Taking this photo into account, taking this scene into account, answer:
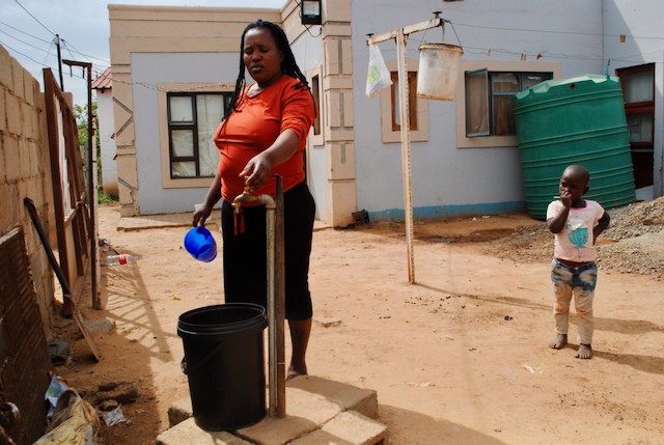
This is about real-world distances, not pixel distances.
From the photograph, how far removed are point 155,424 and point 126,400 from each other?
12.7 inches

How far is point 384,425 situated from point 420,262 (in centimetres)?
446

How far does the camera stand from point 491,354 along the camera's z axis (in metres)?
3.67

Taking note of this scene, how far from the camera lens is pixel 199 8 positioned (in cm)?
1189

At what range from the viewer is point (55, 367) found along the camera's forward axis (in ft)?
11.6

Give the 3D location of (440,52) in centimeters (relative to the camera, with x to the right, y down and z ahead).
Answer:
(108, -169, 583)

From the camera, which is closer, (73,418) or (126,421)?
(73,418)

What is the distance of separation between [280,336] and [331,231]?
7278 millimetres

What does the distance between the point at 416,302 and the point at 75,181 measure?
4203mm

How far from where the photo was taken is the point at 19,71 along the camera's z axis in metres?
3.99

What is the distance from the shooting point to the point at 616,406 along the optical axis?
2.88 m

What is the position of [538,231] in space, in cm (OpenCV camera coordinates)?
(284, 13, 805)

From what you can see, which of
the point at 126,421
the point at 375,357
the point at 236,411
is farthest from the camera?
the point at 375,357

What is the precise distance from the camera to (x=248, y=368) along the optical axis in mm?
2297

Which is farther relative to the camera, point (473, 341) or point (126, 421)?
point (473, 341)

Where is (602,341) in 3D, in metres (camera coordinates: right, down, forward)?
(1.78, 0.78, 3.85)

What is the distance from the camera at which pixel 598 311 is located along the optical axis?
456 cm

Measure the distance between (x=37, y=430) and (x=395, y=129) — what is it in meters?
8.18

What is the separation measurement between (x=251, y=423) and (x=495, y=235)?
6.88 meters

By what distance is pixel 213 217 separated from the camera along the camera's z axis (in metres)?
11.4

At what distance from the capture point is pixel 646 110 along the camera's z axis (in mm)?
9875

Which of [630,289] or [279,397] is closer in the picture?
[279,397]

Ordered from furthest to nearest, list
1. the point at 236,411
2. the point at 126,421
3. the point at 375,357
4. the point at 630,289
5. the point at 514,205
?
1. the point at 514,205
2. the point at 630,289
3. the point at 375,357
4. the point at 126,421
5. the point at 236,411
